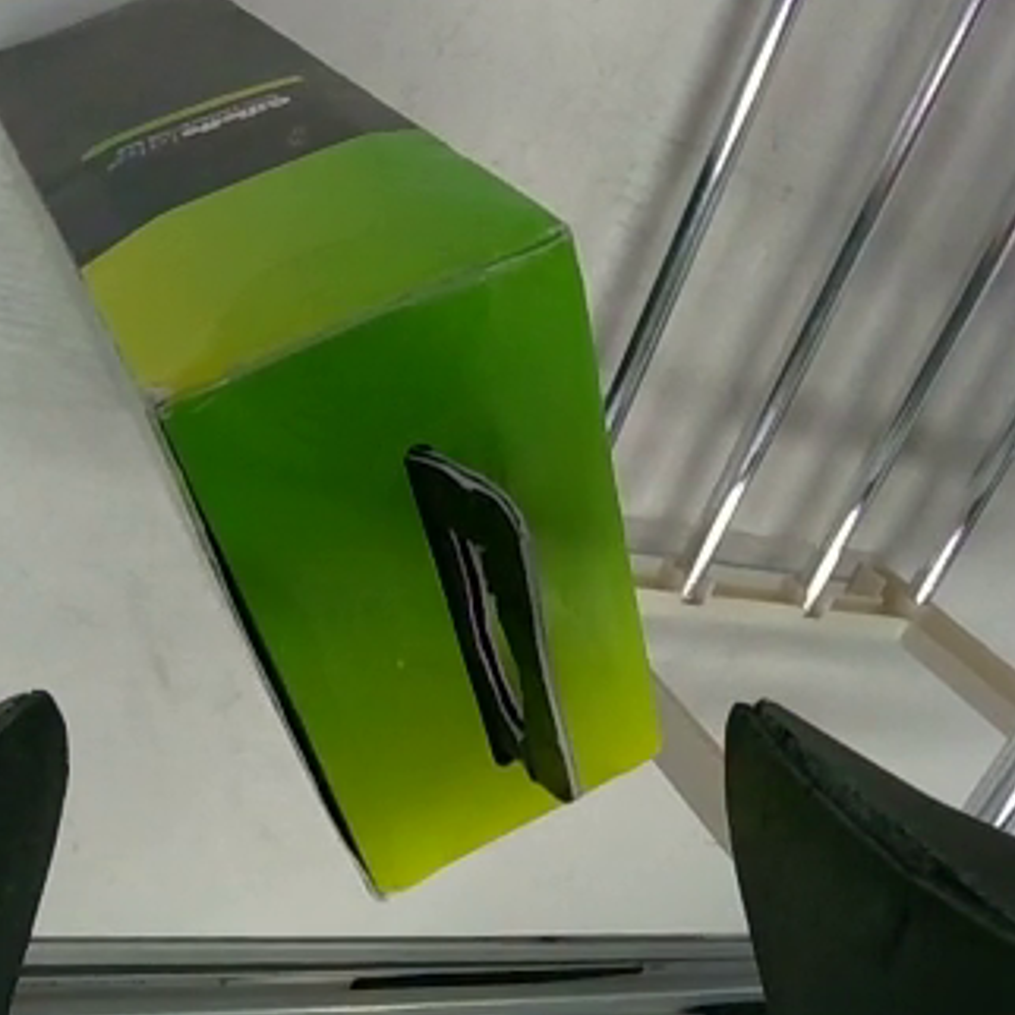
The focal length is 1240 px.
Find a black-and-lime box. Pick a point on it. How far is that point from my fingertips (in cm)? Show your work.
Where the fingertips would meet: at (399, 715), depth ≈ 14.9 cm
Black-and-lime box: at (345, 319), depth ≈ 14.3 cm
Ahead = object depth − fingertip depth = 14.3 − 14.9 = -0.6 cm
Right of the fingertips ≈ -0.6 cm
Down from the fingertips ≈ -4.6 cm
Total distance = √(ahead² + right² + down²) = √((-0.6)² + (-0.6)² + (-4.6)²) = 4.7 cm
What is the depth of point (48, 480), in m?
0.333
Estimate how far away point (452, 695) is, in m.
0.178
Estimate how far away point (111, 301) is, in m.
0.160
